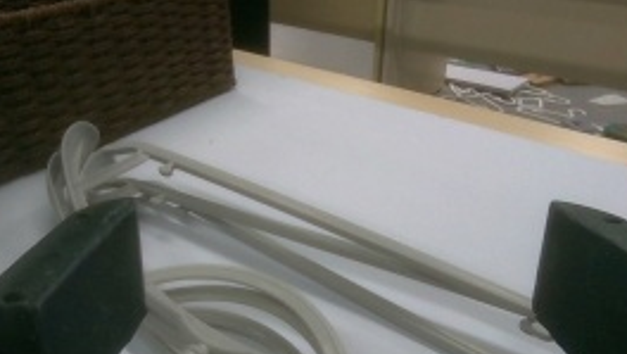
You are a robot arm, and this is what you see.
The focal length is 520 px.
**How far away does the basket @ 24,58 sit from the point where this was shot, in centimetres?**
37.6 centimetres.

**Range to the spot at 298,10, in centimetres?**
206.6 centimetres.

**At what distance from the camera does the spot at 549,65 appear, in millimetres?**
1597 millimetres.

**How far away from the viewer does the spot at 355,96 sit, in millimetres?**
548 millimetres.

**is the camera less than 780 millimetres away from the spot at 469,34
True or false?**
False.

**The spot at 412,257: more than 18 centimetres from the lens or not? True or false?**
True.

